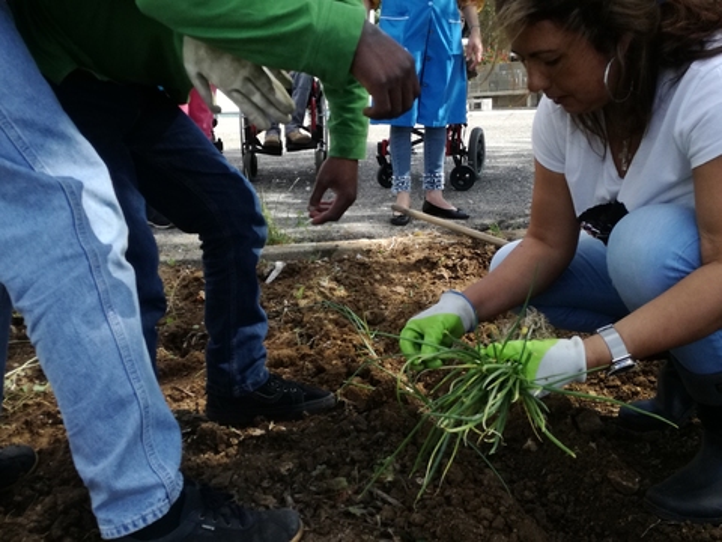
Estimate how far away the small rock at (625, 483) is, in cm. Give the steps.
Endpoints: (607, 477), (640, 477)
True span ≈ 7.6 cm
Span in pixels = 640 − 607 = 33 px
Focal length ≈ 780 px
Distance from the camera = focal length × true span ÷ span in pixels = 780 × 7.6 ÷ 33 = 179.6 cm
